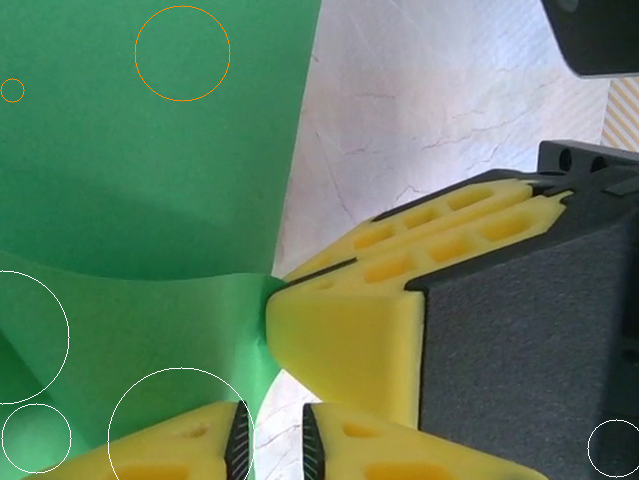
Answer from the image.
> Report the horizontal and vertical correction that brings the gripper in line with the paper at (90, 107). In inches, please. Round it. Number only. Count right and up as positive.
-1, +2
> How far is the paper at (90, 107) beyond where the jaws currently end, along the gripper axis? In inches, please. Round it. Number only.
1
